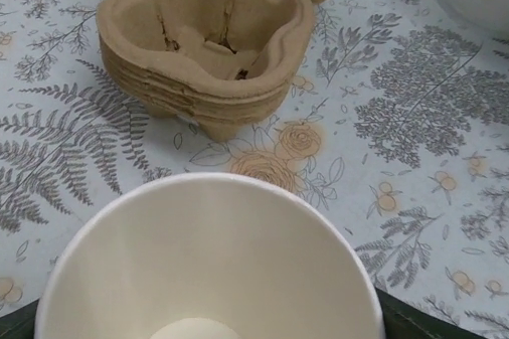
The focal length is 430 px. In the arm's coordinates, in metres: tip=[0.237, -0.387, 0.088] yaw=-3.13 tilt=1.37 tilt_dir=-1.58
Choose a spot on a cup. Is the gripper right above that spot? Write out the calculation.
Cup: pixel (210, 327)
Going straight down, the gripper lands at: (220, 283)
Gap right in the image: about -0.002 m
Gap up in the image: about -0.012 m
Image right, in the arm's axes = (cos(yaw), sin(yaw)) = (cos(-3.13), sin(-3.13)) = (-1.000, -0.012)
Image up, in the arm's axes = (-sin(yaw), cos(yaw)) = (0.012, -1.000)
Move = gap right * image right + gap up * image up = -0.002 * (-1.000, -0.012) + (-0.012) * (0.012, -1.000) = (0.002, 0.012) m
New position = tip + move = (0.237, -0.387) + (0.002, 0.012) = (0.239, -0.375) m
Length of the move = sqrt(0.002^2 + 0.012^2) = 0.012 m
Lined up (within 0.02 m)? 0.012 < 0.02, so yes
